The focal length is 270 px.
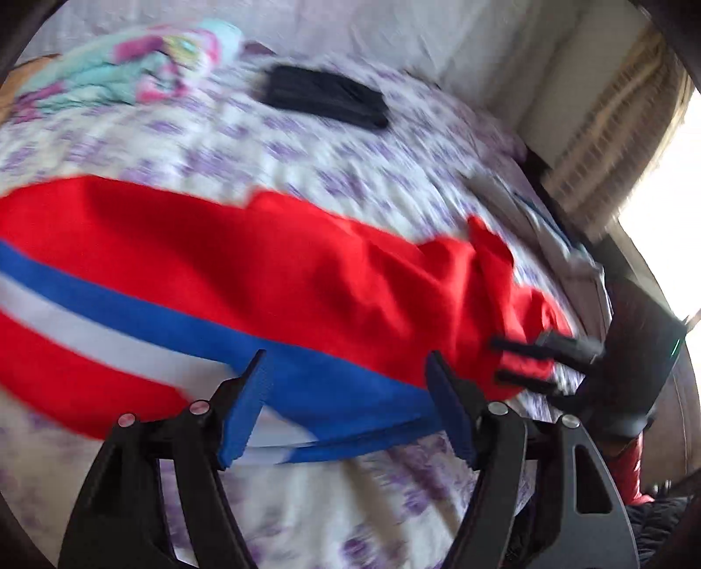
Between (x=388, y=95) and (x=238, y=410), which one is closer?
(x=238, y=410)

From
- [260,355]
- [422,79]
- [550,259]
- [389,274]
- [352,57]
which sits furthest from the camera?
[422,79]

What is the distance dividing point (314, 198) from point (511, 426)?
24.8cm

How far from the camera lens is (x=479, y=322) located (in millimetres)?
216

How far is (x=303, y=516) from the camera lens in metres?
0.096

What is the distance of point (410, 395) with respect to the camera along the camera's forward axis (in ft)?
0.533

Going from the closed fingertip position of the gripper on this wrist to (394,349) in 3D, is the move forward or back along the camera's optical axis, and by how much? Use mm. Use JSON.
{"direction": "forward", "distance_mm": 47}

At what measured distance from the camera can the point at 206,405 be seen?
0.073 m

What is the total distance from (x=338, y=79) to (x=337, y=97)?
0.097 metres

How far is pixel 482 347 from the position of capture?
0.201 meters

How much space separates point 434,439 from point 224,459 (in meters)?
0.136

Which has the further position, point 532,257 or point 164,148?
point 532,257

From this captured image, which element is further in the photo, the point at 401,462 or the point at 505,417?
the point at 401,462

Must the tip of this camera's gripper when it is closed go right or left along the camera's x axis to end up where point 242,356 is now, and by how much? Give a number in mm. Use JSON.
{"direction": "left", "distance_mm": 56}

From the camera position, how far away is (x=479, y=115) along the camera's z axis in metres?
0.713

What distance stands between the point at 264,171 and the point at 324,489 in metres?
0.275

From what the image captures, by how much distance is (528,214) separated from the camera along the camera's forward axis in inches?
16.47

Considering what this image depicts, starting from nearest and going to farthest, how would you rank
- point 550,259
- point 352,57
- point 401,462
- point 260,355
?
point 260,355
point 401,462
point 550,259
point 352,57

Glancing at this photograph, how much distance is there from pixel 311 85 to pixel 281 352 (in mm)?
538

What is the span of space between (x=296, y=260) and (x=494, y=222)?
0.426 metres

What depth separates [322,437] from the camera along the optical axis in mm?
124

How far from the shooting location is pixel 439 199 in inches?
14.73

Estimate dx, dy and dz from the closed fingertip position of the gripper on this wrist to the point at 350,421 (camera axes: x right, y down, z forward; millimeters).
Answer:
(2, 39, 5)

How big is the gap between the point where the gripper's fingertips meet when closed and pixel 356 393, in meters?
0.032

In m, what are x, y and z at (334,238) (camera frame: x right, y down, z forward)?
(-0.008, -0.032, 0.172)

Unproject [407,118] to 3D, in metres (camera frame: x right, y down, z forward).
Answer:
(0.155, -0.441, 0.589)

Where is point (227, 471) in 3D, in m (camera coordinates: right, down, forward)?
(-0.059, 0.089, 0.099)
